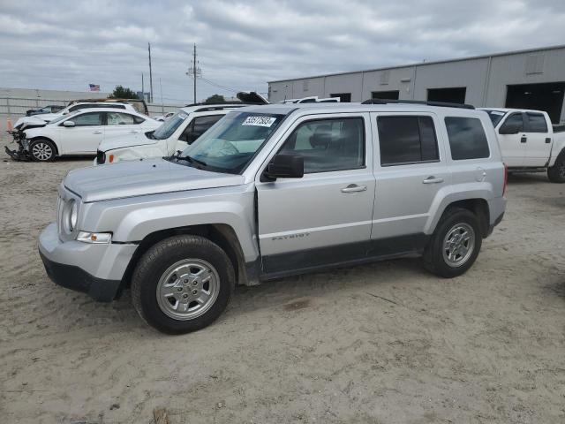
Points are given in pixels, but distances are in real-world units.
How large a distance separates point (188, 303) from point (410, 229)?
2.38 m

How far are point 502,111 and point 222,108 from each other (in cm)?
743

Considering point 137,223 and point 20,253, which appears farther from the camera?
point 20,253

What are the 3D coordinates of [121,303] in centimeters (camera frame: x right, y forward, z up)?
(-156, 436, -88)

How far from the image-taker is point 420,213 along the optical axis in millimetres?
4672

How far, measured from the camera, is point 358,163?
14.1ft

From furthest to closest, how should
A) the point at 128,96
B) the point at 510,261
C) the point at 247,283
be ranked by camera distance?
the point at 128,96 → the point at 510,261 → the point at 247,283

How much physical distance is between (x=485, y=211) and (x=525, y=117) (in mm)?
7987

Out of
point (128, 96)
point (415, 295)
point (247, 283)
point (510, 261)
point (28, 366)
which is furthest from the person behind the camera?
point (128, 96)

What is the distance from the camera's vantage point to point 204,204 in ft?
11.8

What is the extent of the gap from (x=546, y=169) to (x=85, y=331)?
41.3 ft

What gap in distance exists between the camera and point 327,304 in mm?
4434

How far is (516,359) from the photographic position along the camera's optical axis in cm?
355

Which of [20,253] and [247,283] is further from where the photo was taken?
[20,253]

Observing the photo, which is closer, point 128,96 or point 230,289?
point 230,289

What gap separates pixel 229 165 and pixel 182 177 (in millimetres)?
464

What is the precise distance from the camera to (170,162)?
4.53 metres

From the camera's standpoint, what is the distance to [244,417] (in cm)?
284

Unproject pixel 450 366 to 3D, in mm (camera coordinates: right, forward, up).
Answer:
(1279, 3430, -1171)

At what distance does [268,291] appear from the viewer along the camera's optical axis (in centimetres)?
473

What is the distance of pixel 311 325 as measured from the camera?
4008mm

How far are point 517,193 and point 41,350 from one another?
10.5m

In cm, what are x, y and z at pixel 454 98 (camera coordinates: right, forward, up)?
(1273, 3344, 841)
